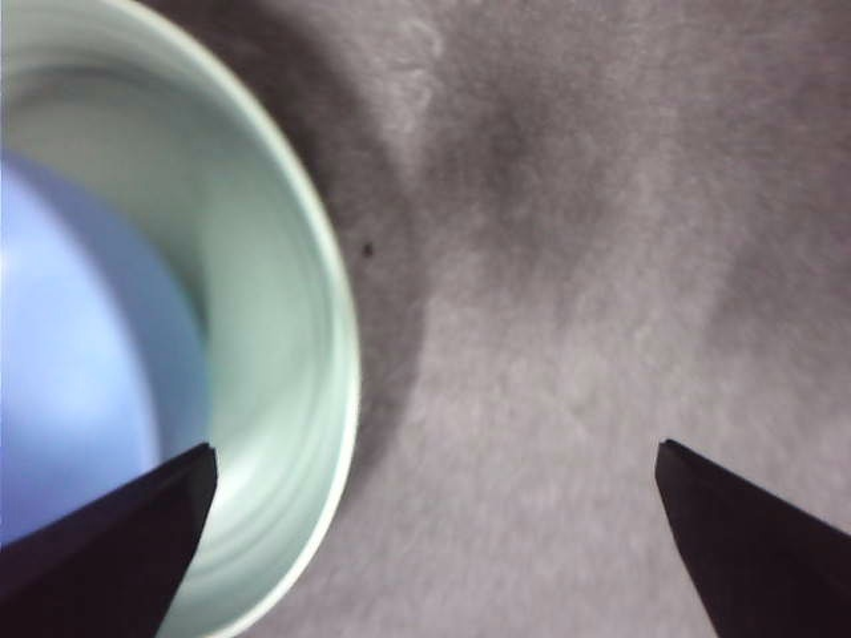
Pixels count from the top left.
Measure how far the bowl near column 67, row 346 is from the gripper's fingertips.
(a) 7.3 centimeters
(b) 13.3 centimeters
(b) 13.3 centimeters
